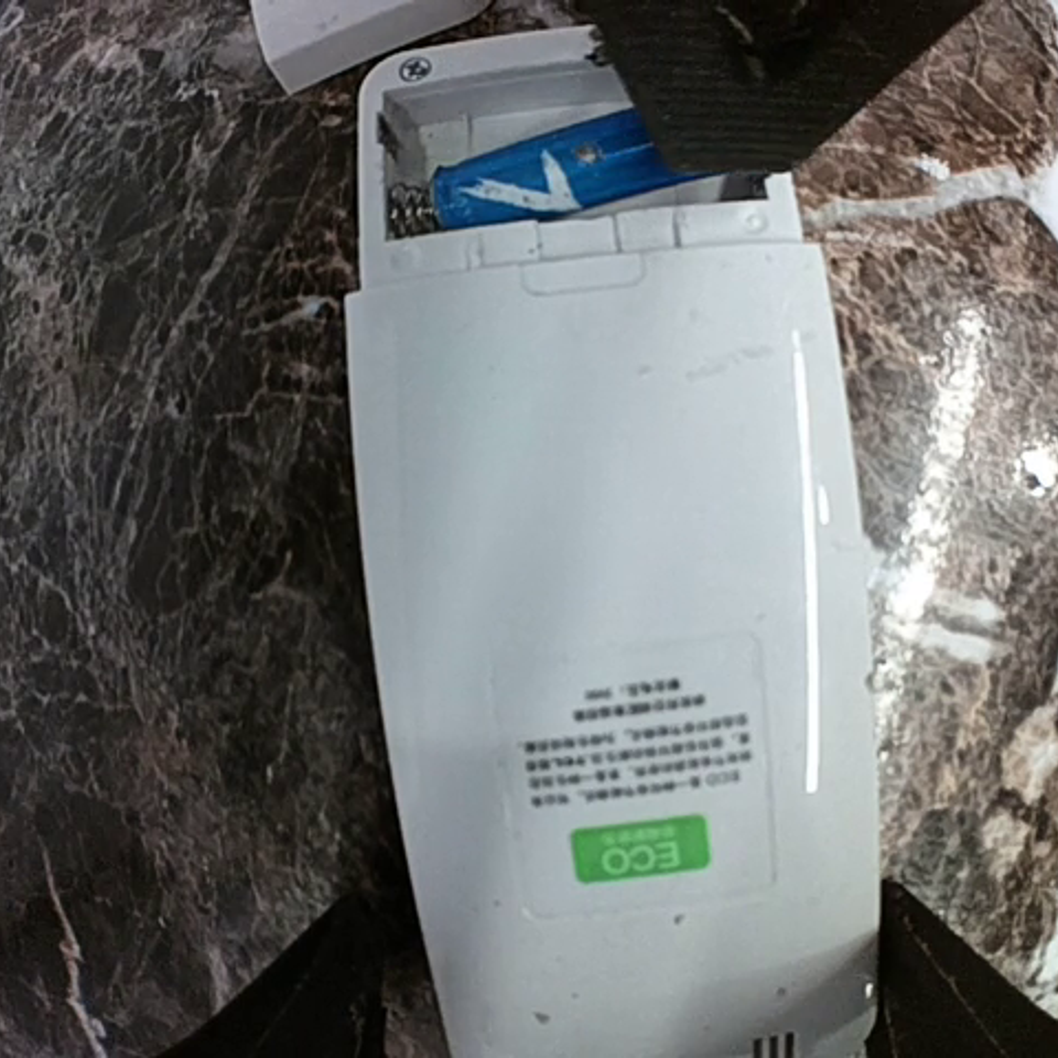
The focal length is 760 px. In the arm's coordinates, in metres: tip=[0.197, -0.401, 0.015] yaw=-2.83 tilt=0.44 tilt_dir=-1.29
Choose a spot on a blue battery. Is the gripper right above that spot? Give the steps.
Blue battery: at (591, 164)
Going straight down, the gripper lands at: (623, 932)
Error right in the picture ≈ -0.002 m
Error up in the picture ≈ 0.095 m
Picture right, in the arm's axes = (cos(yaw), sin(yaw)) = (cos(-2.83), sin(-2.83)) = (-0.952, -0.307)
Picture up, in the arm's axes = (-sin(yaw), cos(yaw)) = (0.307, -0.952)
Move = error right × picture right + error up × picture up = -0.002 × (-0.952, -0.307) + 0.095 × (0.307, -0.952) = (0.031, -0.090) m
Target = tip + move = (0.197, -0.401) + (0.031, -0.090) = (0.228, -0.491) m
Length of the move = √(0.031² + (-0.090)²) = 0.095 m
Lined up (within 0.02 m)? 0.095 ≥ 0.02, so no
